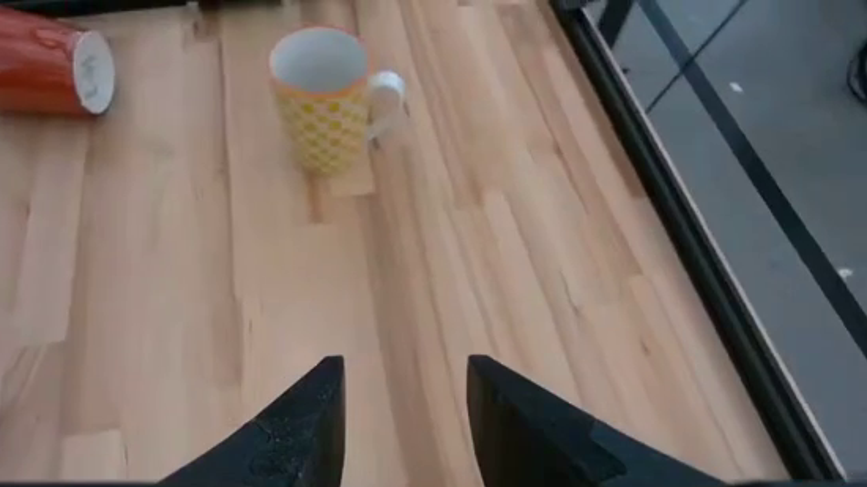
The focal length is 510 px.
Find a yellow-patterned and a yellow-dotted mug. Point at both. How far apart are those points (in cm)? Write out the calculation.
Yellow-patterned: at (323, 118), depth ≈ 40.9 cm
Yellow-dotted mug: at (309, 49), depth ≈ 42.4 cm
Difference in the image plane ≈ 6.4 cm
Depth difference = 42.4 - 40.9 = 1.5 cm
Total distance = sqrt(difference in the image plane^2 + depth difference^2) = sqrt(6.4^2 + 1.5^2) = 6.6 cm
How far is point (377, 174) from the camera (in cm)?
48.8
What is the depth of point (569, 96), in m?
0.535
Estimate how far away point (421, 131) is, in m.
0.512
